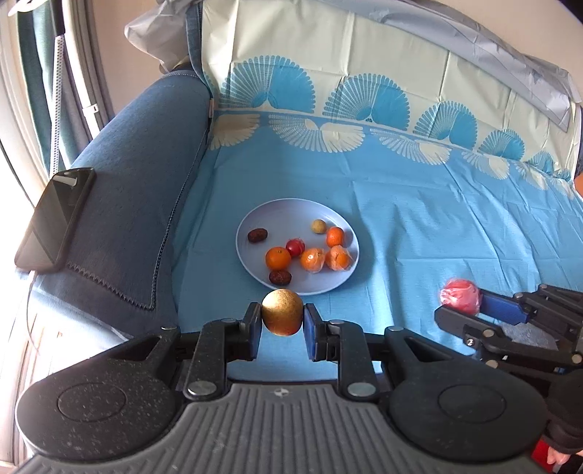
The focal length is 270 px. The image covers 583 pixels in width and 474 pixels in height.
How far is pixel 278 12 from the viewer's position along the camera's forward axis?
50.7 cm

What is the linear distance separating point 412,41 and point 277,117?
46.6 centimetres

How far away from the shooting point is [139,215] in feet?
1.06

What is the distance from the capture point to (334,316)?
373mm

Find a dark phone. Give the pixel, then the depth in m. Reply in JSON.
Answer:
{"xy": [55, 219], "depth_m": 0.232}

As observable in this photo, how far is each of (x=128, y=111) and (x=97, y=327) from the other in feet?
1.39

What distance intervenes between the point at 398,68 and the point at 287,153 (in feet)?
1.40

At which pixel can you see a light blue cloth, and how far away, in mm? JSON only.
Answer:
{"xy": [419, 226], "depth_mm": 502}

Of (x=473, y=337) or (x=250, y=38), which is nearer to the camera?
(x=473, y=337)

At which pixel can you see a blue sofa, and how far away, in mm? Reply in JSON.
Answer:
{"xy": [139, 190], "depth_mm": 333}

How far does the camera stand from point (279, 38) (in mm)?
554

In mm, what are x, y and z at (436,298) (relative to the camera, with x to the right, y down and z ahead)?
(255, 91, 396)

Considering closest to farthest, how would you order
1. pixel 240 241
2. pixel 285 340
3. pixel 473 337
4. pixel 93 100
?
pixel 473 337 → pixel 285 340 → pixel 240 241 → pixel 93 100

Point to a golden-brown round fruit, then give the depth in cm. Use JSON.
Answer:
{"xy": [282, 316], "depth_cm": 13.4}

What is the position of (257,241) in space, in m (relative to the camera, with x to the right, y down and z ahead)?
(-0.041, -0.004, 0.435)

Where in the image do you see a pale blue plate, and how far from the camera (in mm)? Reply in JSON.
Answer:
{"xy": [284, 215], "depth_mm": 478}

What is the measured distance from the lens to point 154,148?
0.39 meters

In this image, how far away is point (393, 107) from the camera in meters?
0.69

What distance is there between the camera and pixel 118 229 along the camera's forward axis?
0.926ft

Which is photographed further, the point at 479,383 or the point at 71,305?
the point at 71,305

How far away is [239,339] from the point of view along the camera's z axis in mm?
101

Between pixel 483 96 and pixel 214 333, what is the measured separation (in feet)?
3.34
